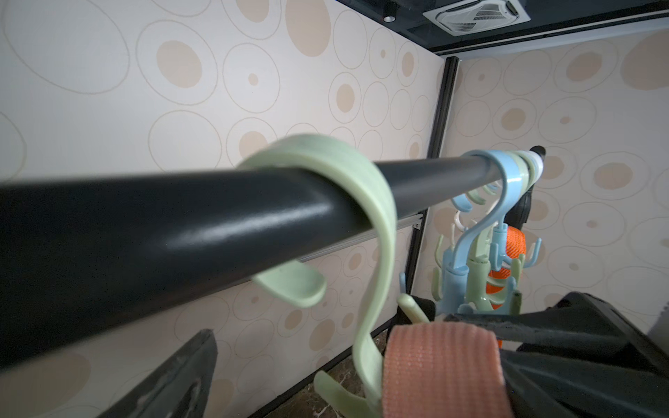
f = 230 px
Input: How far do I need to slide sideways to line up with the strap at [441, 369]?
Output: Roughly 3.4 centimetres right for the strap at [441, 369].
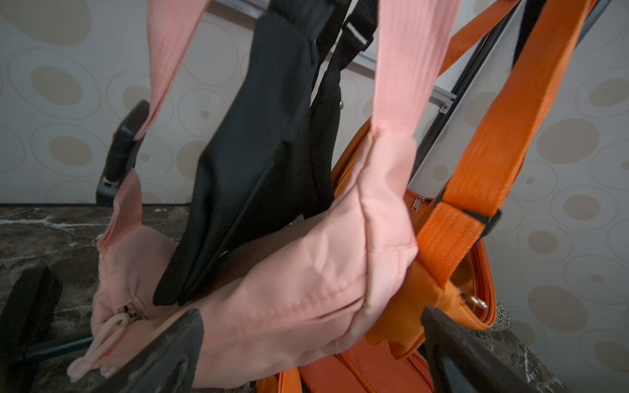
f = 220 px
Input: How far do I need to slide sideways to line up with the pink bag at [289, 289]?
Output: Roughly 1.1 centimetres left for the pink bag at [289, 289].
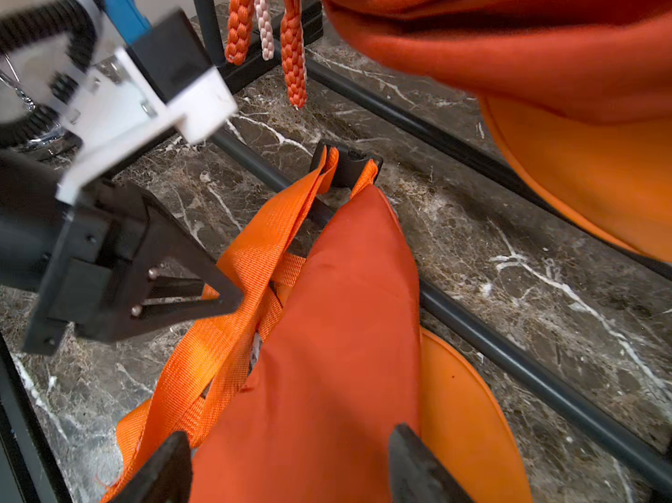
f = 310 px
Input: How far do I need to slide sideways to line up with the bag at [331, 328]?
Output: Roughly 2.7 centimetres right for the bag at [331, 328].
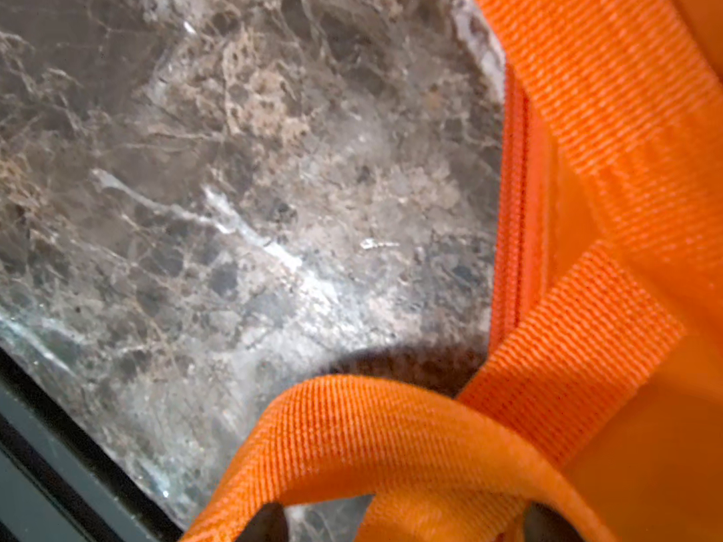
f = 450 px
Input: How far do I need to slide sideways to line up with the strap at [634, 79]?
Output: Roughly 4.3 centimetres right for the strap at [634, 79].
